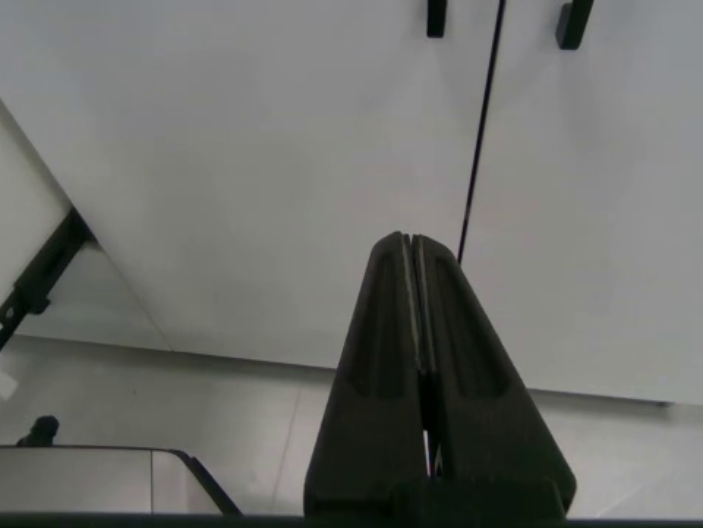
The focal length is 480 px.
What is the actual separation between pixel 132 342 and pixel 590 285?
1.900 feet

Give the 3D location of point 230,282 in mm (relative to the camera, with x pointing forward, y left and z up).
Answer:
(527, 130, -20)

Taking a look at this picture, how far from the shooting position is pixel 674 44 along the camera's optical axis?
0.908ft

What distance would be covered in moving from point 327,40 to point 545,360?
1.479ft

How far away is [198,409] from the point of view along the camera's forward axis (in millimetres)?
702

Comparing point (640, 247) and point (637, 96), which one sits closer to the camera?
point (637, 96)

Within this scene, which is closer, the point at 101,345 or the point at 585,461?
the point at 585,461

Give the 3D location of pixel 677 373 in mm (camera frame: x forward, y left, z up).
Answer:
(558, -398, -134)

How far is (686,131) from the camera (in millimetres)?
320

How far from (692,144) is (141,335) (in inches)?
25.14

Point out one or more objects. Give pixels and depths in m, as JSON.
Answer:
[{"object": "cabinet doors", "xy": [274, 162], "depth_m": 0.391}]

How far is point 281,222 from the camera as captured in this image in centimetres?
44.3

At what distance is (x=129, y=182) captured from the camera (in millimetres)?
430

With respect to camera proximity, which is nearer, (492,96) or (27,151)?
(492,96)

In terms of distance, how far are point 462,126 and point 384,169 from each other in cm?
7.0

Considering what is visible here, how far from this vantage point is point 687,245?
15.75 inches

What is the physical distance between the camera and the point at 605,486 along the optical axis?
60.5 centimetres

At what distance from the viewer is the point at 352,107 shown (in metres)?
0.34
